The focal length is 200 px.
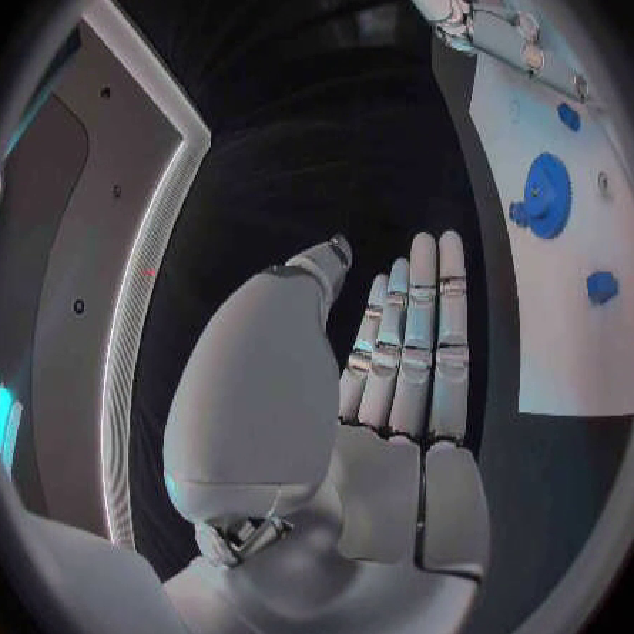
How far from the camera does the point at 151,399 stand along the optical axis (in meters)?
0.75

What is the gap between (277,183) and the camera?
0.73 m

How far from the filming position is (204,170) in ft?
3.57

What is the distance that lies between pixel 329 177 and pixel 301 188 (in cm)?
11.1

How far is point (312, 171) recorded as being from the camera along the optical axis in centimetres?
66.1

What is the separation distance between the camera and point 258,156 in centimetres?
84.6

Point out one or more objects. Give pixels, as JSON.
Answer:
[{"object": "blue gear", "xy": [543, 198]}]

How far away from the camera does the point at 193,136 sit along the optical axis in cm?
110.2

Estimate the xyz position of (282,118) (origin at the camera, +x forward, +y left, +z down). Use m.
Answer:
(0.866, 0.195, -0.893)

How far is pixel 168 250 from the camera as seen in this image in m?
0.98

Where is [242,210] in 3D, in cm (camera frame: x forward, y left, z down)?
(76.9, 32.6, -37.5)

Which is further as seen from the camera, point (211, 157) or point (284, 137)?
point (211, 157)

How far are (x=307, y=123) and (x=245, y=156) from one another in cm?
37.8

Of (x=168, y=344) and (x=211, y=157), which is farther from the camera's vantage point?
(x=211, y=157)

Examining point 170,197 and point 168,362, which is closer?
point 168,362

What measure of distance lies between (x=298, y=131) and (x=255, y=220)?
0.44 metres

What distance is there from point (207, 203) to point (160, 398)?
863 mm

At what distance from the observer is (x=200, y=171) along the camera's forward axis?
3.665 feet
